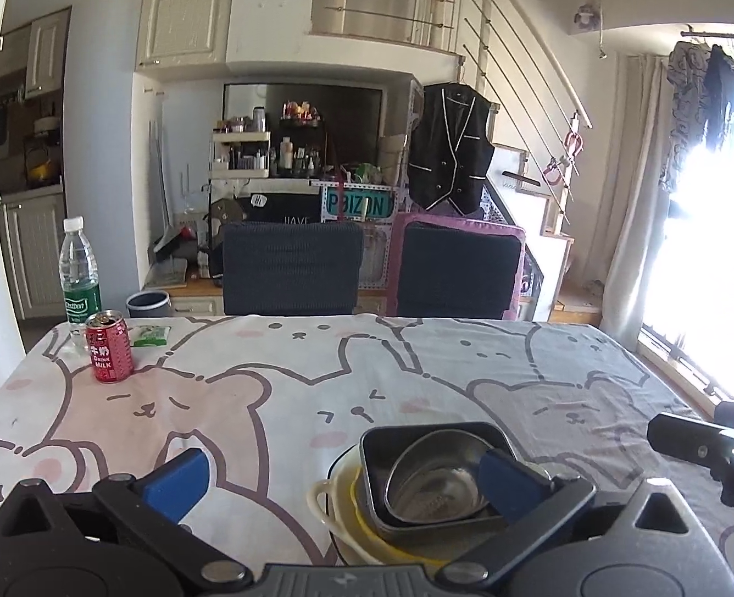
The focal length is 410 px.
### Depth-wise, which is further back, the green packet at (150,335) or the cream handled dish at (327,501)?
the green packet

### Give me the range from the camera to the bear-print tablecloth at (345,377). I need it in centimetres.
59.7cm

### In the actual world, the dark square dish at (379,451) is how far from the yellow plate at (365,509)? I need it in centimetres.
5.1cm

### Guess how far the dark square dish at (379,451) is from the lens. I need it in centimetres.
32.3cm

### How far would I have to move to get from the surface at (133,94) to the green packet at (150,335) in a straight line? I need it in centimetres.
177.0cm

### Give me the depth of the yellow plate at (365,509). I need it in centimetres.
29.0cm

### Estimate how far from the lens the surface at (612,286) is. I need it in centimetres.
269.2cm

